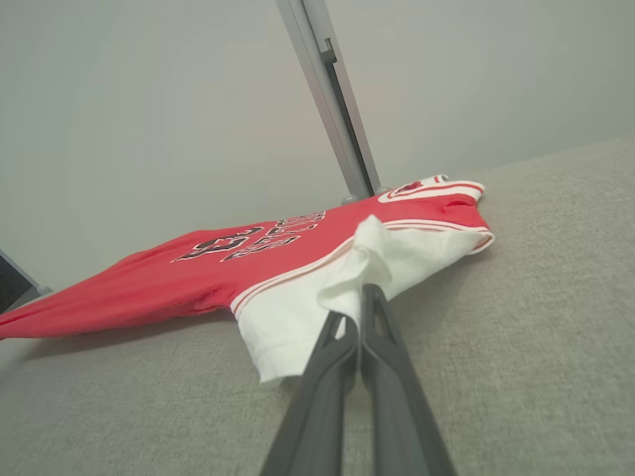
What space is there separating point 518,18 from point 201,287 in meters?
0.566

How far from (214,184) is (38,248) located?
0.587 m

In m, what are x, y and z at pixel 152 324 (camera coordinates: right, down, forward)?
(-0.128, 0.068, 0.262)

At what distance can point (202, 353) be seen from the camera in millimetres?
207

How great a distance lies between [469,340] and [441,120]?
514mm

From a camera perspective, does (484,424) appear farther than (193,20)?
No

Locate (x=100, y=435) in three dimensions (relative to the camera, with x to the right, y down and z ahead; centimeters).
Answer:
(-12.0, 10.9, 18.2)

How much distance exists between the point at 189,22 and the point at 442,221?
1.891ft

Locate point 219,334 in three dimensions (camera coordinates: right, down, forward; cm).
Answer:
(-6.4, 6.4, 21.7)

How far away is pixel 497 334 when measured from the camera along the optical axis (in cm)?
13.7

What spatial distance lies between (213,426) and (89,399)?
113 millimetres

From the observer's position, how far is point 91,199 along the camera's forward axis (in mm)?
812

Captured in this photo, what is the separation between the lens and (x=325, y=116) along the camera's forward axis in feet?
2.003

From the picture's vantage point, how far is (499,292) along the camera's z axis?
15.6 centimetres

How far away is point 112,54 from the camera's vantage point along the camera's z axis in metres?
0.625

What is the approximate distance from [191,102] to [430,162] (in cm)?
45.4

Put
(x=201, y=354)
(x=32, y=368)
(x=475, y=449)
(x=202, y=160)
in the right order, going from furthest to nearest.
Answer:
(x=202, y=160)
(x=32, y=368)
(x=201, y=354)
(x=475, y=449)

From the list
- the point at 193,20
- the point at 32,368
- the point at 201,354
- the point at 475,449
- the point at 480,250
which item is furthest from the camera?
the point at 193,20

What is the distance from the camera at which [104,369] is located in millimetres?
238

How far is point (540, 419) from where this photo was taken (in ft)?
0.335

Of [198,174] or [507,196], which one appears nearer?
[507,196]

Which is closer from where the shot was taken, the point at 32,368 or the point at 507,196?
the point at 507,196

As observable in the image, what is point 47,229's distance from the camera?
0.890 meters
